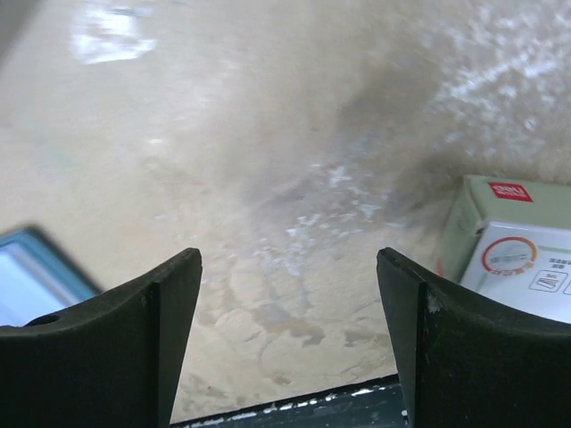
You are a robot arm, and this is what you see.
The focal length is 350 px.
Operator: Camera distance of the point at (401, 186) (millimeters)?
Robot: 149
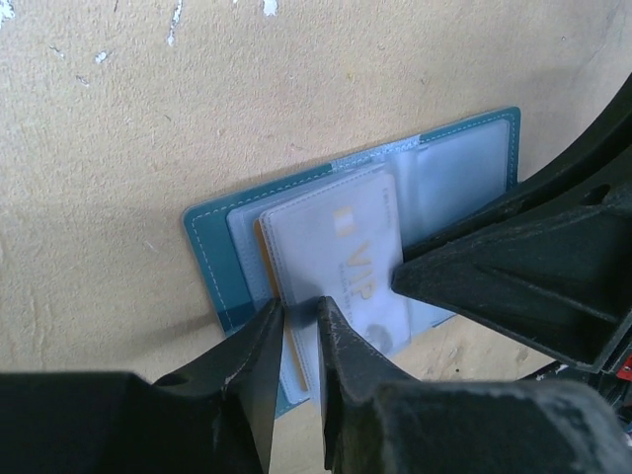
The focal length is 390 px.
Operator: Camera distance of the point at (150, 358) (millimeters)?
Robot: 143
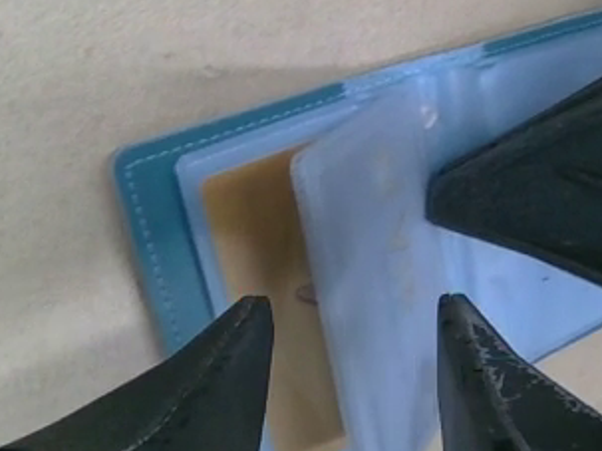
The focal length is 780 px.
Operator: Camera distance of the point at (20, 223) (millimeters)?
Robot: 168
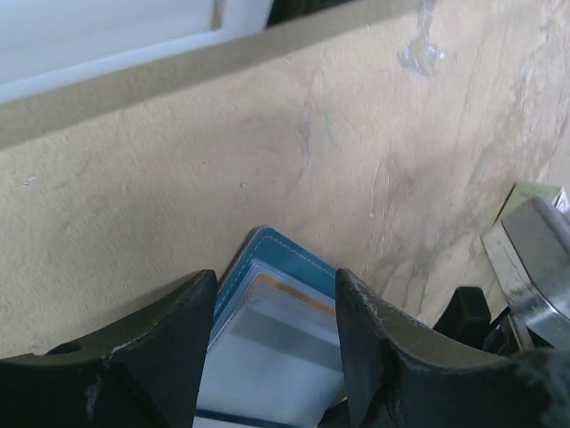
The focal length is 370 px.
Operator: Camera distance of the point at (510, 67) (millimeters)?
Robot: 241
